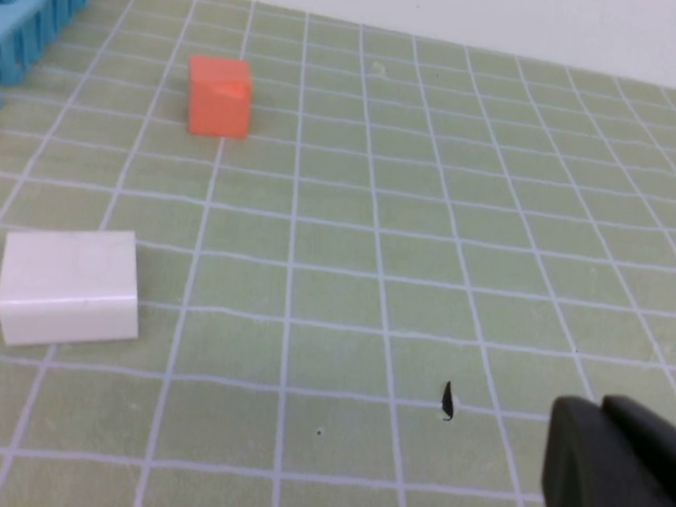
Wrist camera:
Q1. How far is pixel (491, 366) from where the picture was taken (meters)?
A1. 0.324 m

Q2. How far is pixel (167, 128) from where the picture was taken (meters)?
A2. 0.422 m

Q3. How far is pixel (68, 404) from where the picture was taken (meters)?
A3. 0.259 m

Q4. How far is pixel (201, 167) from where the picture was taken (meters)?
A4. 0.399 m

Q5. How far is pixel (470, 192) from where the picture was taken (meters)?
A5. 0.442 m

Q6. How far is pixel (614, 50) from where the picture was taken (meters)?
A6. 0.637 m

